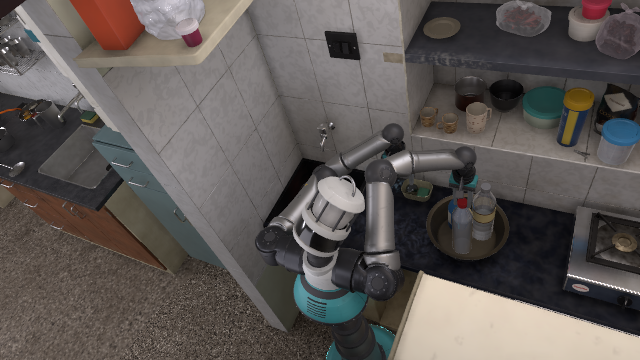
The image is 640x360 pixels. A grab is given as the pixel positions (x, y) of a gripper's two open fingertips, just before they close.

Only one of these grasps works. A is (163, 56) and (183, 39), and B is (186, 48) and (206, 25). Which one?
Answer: B

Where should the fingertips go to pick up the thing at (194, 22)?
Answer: [[176, 42], [206, 30]]

